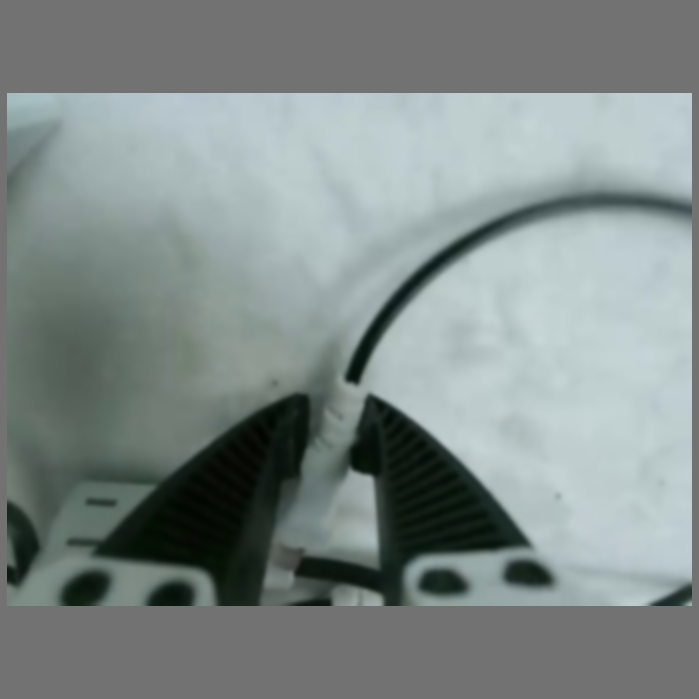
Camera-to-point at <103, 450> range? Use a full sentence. The z-distance from the camera to the point at <103, 450> is 12.8 cm.
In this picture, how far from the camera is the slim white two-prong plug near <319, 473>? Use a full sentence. In camera coordinates, the slim white two-prong plug near <319, 473> has a depth of 12.3 cm.
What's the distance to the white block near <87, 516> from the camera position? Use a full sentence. The camera sees the white block near <87, 516> at a depth of 12.3 cm.
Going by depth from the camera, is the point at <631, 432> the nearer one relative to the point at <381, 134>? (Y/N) N
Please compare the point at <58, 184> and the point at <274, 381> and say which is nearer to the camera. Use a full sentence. Of the point at <58, 184> and the point at <274, 381>, the camera is closer to the point at <58, 184>.
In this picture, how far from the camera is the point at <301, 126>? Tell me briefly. The camera depth at the point at <301, 126> is 9.1 cm.
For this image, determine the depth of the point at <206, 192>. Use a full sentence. Seen from the camera, the point at <206, 192> lies at a depth of 9.6 cm.
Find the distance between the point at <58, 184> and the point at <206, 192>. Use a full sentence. The real-world distance between the point at <58, 184> and the point at <206, 192> is approximately 2.7 cm.
